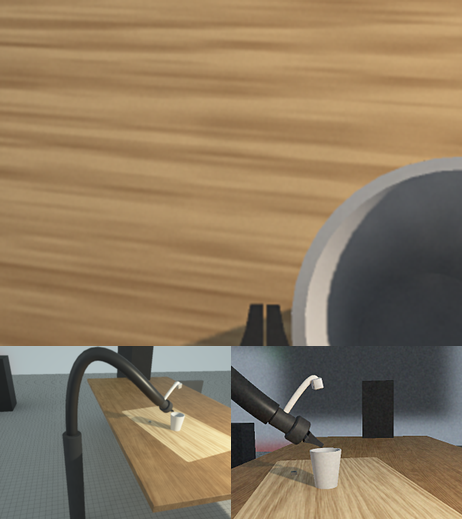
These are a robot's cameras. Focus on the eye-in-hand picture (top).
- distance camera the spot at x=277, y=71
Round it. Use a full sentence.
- In camera coordinates, the spot at x=277, y=71 has a depth of 24 cm.
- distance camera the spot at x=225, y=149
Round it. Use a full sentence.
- In camera coordinates, the spot at x=225, y=149 has a depth of 24 cm.
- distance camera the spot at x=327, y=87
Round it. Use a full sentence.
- In camera coordinates, the spot at x=327, y=87 has a depth of 24 cm.
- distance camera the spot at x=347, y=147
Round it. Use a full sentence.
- In camera coordinates, the spot at x=347, y=147 has a depth of 23 cm.
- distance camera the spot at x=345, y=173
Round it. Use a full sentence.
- In camera coordinates, the spot at x=345, y=173 has a depth of 23 cm.
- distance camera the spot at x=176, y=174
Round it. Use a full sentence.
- In camera coordinates, the spot at x=176, y=174 has a depth of 24 cm.
